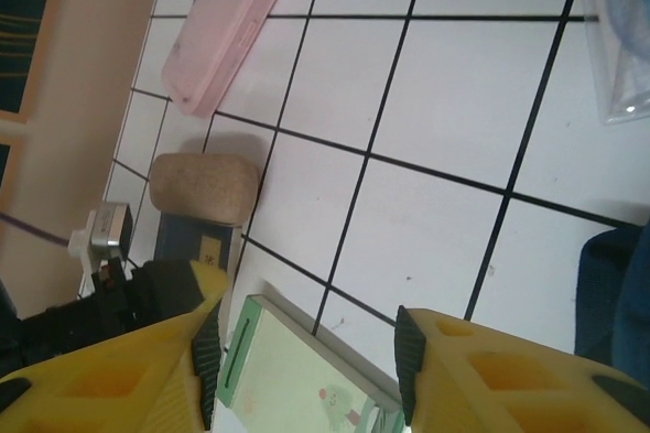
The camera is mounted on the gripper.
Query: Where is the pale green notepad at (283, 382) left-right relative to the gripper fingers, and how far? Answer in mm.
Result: 13 mm left or so.
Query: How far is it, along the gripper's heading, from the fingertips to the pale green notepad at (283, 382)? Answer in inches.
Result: 6.0 in.
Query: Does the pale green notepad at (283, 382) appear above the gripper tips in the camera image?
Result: No.
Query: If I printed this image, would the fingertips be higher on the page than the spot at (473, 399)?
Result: Yes.
